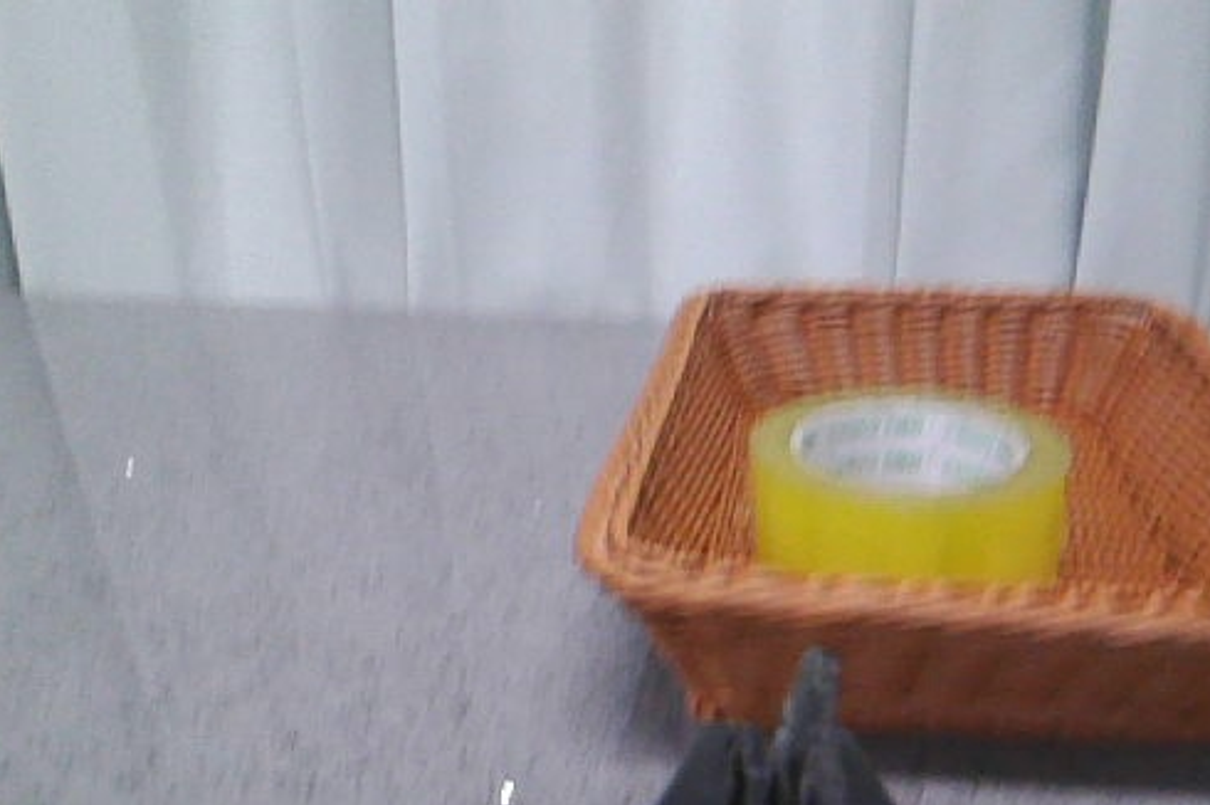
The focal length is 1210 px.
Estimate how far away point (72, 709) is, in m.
0.37
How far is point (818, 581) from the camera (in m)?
0.31
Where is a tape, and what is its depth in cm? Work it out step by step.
Pixel: (885, 500)
Opposite edges: (752, 476), (1065, 490)
Apparent span = √((1065 − 752)² + (490 − 476)²) = 313 px
Real span ≈ 10.3 cm
Distance from the camera = focal length × real span ÷ apparent span = 1210 × 10.3 ÷ 313 = 39.8 cm
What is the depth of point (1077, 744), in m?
0.37
